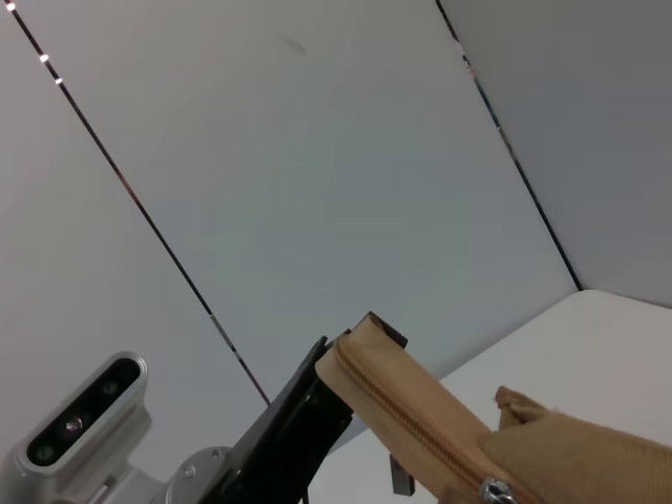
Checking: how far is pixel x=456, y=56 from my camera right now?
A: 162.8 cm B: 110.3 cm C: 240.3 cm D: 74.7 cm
D

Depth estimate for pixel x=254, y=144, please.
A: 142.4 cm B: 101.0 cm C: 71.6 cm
C

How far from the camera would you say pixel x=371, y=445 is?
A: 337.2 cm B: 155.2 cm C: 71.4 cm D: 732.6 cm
C

